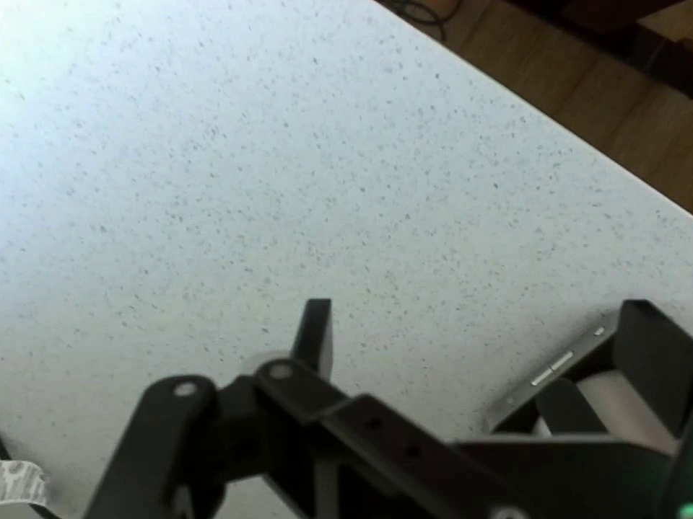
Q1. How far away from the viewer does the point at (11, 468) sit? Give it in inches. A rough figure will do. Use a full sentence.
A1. In this image, the depth of the point at (11, 468) is roughly 19 in.

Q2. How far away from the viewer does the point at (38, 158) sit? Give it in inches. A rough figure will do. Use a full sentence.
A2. In this image, the depth of the point at (38, 158) is roughly 17 in.

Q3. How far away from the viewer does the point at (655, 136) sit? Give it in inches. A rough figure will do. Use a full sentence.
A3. In this image, the depth of the point at (655, 136) is roughly 46 in.

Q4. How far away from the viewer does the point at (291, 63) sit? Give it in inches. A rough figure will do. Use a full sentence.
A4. In this image, the depth of the point at (291, 63) is roughly 15 in.

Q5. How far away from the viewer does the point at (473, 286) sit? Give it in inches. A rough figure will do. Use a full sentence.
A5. In this image, the depth of the point at (473, 286) is roughly 16 in.

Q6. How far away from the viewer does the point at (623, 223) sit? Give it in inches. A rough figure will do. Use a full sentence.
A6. In this image, the depth of the point at (623, 223) is roughly 15 in.

